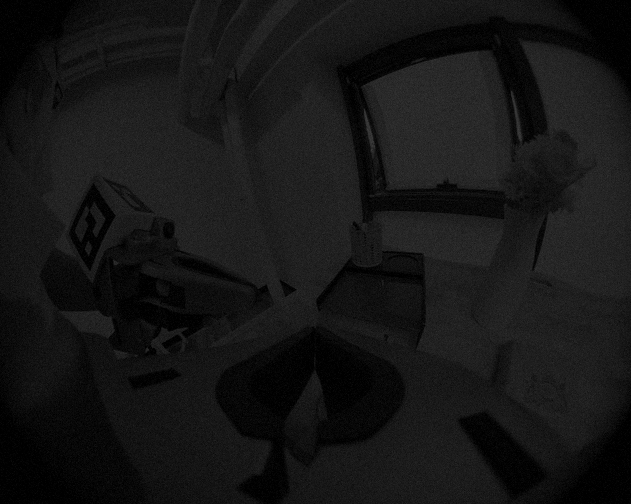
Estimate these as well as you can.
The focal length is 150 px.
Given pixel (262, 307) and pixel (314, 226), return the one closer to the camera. Pretty sure it's pixel (314, 226).
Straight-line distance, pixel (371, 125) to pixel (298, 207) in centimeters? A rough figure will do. That's roughly 72 centimeters.
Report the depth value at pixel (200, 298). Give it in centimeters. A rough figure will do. Close to 10 centimeters.
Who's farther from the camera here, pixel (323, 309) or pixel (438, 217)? Pixel (438, 217) is more distant.
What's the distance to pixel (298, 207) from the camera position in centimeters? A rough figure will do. Looks like 100 centimeters.
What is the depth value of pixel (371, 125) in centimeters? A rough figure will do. Approximately 76 centimeters.
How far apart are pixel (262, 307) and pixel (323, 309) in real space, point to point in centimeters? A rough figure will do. About 147 centimeters apart.
